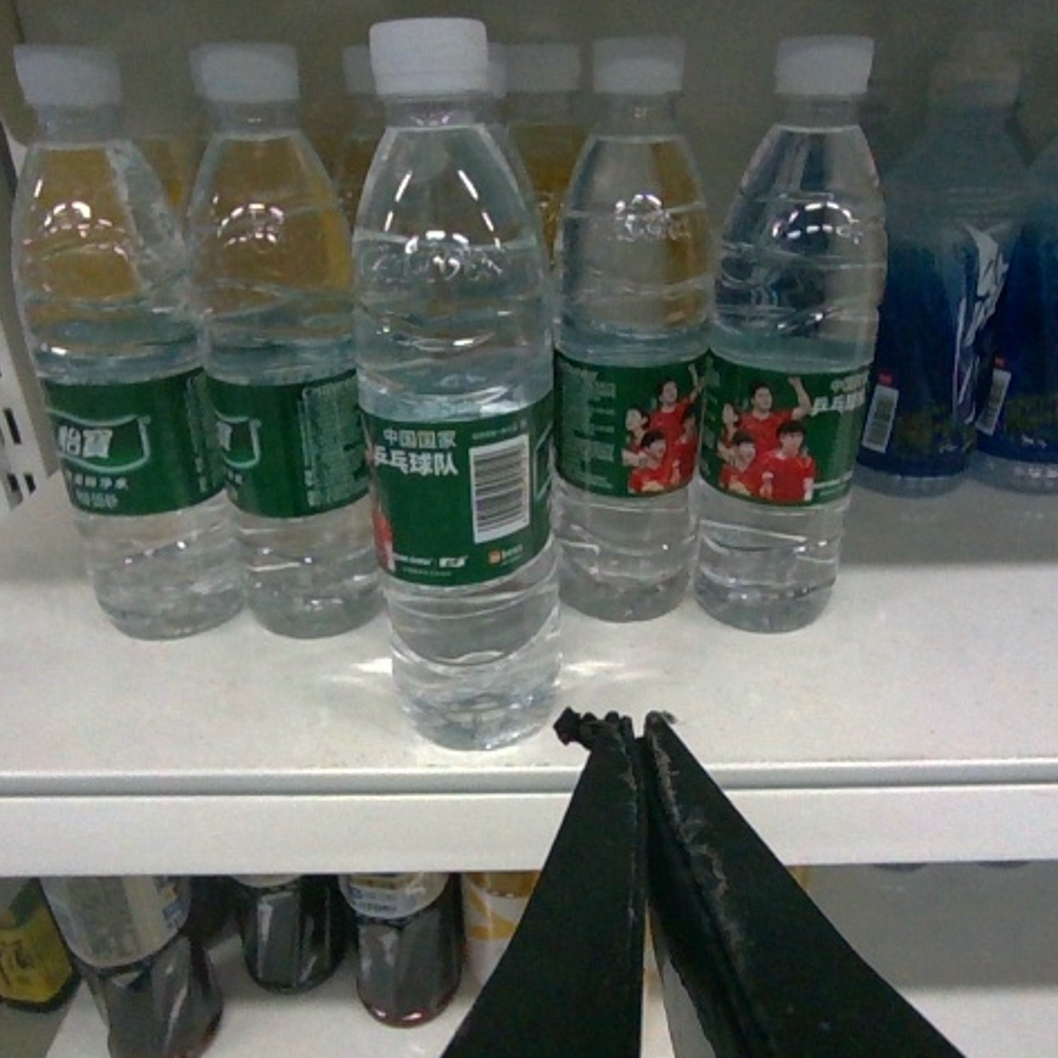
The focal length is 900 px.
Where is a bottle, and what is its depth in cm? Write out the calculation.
Position in the image: (101, 263)
Endpoints: (33, 353), (190, 325)
Size in pixels = sqrt((190 - 33)^2 + (353 - 325)^2) = 159 px
Real size: about 5.6 cm
Distance = focal length * real size / size in pixels = 900 * 5.6 / 159 = 31.7 cm
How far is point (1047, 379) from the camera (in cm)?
47.6
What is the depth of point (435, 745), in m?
0.32
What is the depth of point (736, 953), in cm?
6.5
